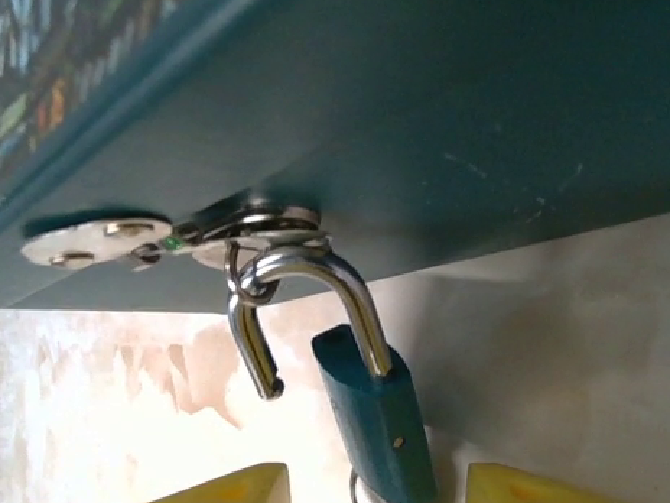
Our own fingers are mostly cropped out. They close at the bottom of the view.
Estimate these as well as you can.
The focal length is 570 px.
> does the hasp at (224, 227) fall within 100 mm of gripper tips
Answer yes or no.
yes
> does the box at (563, 97) fall within 100 mm of gripper tips
Answer yes or no.
yes
